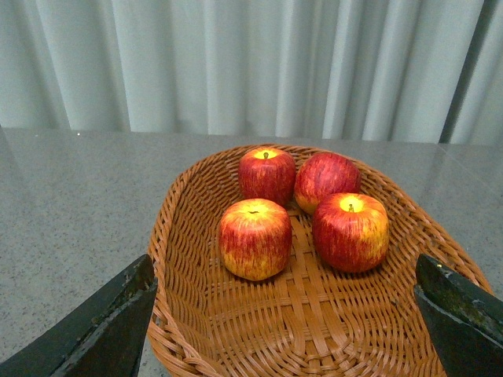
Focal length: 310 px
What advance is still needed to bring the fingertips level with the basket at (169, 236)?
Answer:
12.8 centimetres
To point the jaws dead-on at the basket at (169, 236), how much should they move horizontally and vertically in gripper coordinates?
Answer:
7.6 centimetres left; 9.0 centimetres down
